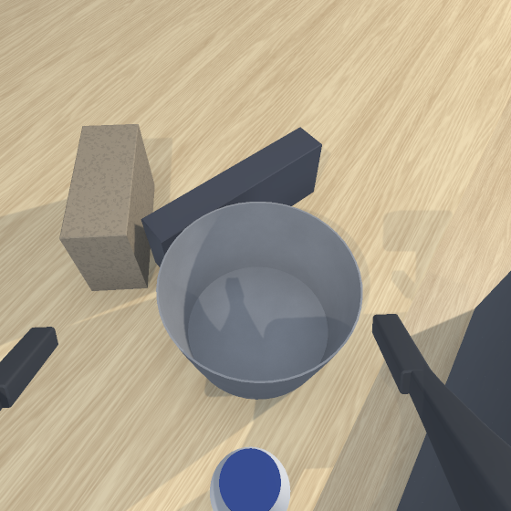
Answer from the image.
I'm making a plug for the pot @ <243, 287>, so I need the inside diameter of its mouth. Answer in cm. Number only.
15
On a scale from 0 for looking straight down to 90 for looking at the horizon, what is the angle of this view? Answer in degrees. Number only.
33
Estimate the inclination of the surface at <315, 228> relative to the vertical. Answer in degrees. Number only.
7
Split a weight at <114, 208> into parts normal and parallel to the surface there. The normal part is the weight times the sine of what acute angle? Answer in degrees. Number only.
90
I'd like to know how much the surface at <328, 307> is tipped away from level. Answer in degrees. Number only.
81
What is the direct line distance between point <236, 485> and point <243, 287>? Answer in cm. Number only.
22
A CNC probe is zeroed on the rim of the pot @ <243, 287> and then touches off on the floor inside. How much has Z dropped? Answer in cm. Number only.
8
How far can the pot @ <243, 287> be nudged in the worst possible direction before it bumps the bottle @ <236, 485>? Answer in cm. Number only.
4
